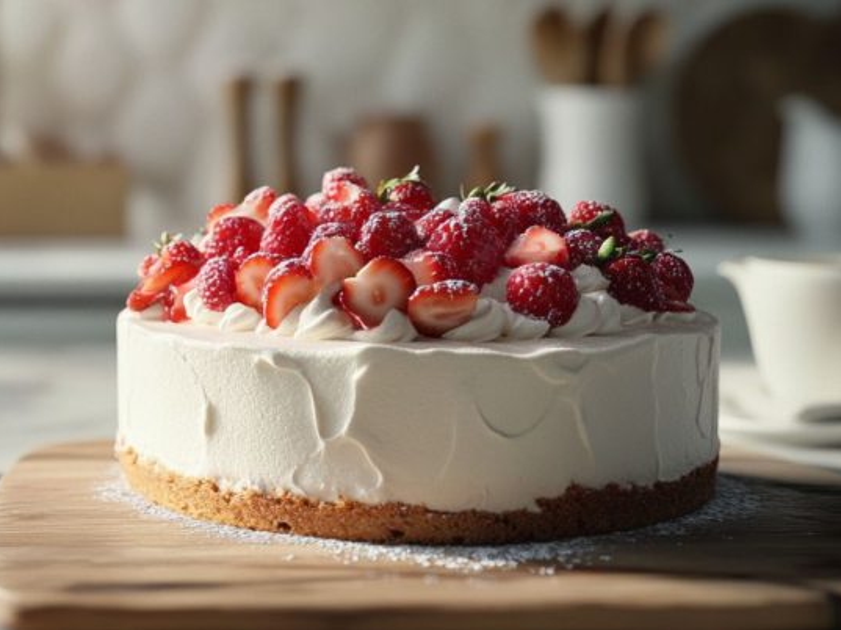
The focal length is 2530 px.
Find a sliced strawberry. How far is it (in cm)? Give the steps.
Position in the image: (442, 306)
Edges: (409, 317), (476, 293)
Size in the image = √((476 − 409)² + (317 − 293)²) = 71 px
Actual size ≈ 2.3 cm
Distance from the camera = focal length × actual size / size in the image = 2530 × 2.3 / 71 = 82.0 cm
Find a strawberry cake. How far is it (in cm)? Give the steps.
Position in the image: (417, 370)
Edges: (121, 356), (713, 380)
Size in the image = √((713 − 121)² + (380 − 356)²) = 592 px
Actual size ≈ 20.0 cm
Distance from the camera = focal length × actual size / size in the image = 2530 × 20.0 / 592 = 85.5 cm
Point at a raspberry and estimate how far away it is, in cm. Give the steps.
Position in the image: (470, 246)
Edges: (440, 226), (498, 267)
Size in the image = √((498 − 440)² + (267 − 226)²) = 71 px
Actual size ≈ 2.4 cm
Distance from the camera = focal length × actual size / size in the image = 2530 × 2.4 / 71 = 85.5 cm
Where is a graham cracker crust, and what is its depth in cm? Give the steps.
Position in the image: (422, 519)
Edges: (130, 481), (694, 510)
Size in the image = √((694 − 130)² + (510 − 481)²) = 565 px
Actual size ≈ 18.9 cm
Distance from the camera = focal length × actual size / size in the image = 2530 × 18.9 / 565 = 84.6 cm
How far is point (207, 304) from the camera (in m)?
0.887
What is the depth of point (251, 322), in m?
0.870
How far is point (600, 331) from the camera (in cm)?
86.5
